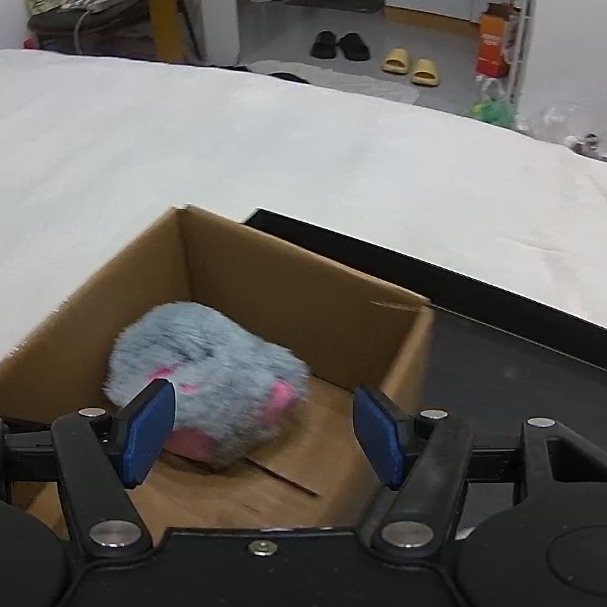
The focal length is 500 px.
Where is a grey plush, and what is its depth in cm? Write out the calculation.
Pixel: (224, 371)
Edges: (175, 424), (237, 324)
Span in pixels = √((237 − 175)² + (424 − 324)²) = 118 px
Real span ≈ 6.1 cm
Distance = focal length × real span ÷ span in pixels = 500 × 6.1 ÷ 118 = 25.8 cm
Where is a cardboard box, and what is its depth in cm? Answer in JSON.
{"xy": [358, 329], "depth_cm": 26.1}
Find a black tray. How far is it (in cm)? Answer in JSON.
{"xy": [510, 359], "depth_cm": 31.3}
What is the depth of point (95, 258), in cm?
41.8
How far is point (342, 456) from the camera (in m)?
0.26
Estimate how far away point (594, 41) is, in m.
1.05
